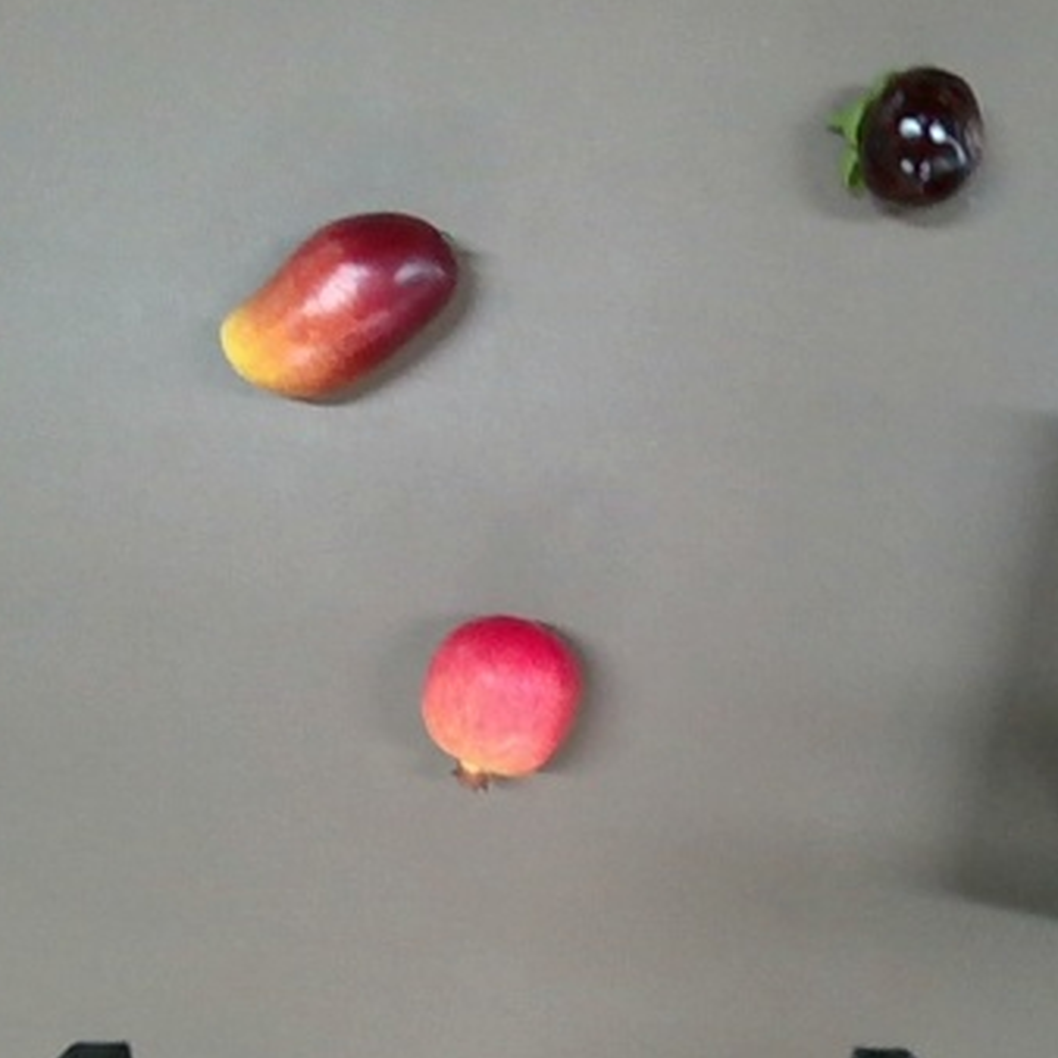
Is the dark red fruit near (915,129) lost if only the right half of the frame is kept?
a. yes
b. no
b
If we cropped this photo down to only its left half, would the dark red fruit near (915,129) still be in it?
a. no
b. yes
a
